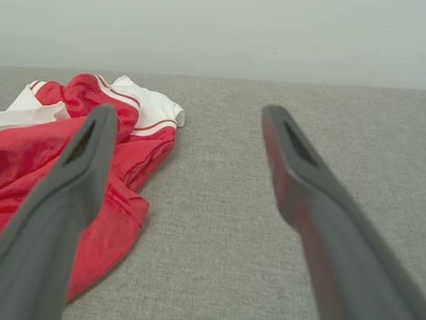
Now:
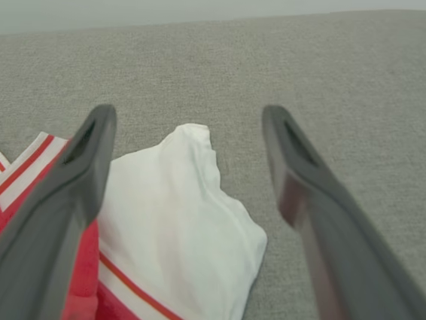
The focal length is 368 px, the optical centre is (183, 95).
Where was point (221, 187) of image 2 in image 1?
hidden
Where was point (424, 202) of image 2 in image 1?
out of view
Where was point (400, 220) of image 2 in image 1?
out of view
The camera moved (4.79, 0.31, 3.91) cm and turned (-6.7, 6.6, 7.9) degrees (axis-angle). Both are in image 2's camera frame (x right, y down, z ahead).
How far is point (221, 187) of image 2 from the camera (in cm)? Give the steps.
In image 1: hidden, so can't triangulate
Estimated depth ≈ 24.4 cm
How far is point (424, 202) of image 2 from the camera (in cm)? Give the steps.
In image 1: out of view, so can't triangulate
Estimated depth ≈ 22.7 cm
